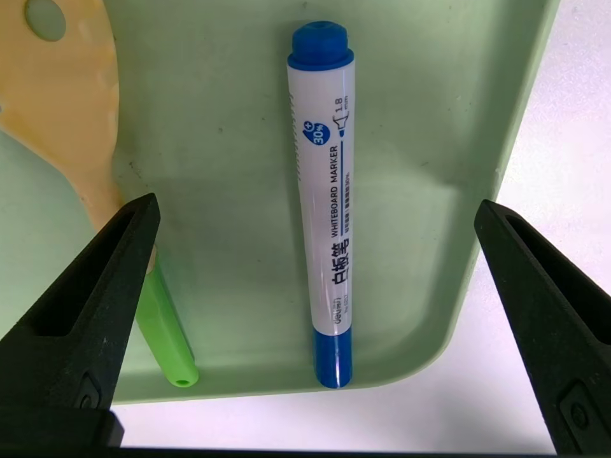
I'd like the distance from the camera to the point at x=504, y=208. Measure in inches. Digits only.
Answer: 4.4
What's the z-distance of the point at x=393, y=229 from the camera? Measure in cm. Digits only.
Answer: 14.7
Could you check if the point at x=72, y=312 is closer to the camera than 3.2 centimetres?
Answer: No.
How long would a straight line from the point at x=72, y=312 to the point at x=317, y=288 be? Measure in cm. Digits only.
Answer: 8.2
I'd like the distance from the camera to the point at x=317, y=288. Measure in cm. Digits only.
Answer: 14.4
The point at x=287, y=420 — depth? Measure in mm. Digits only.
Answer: 230
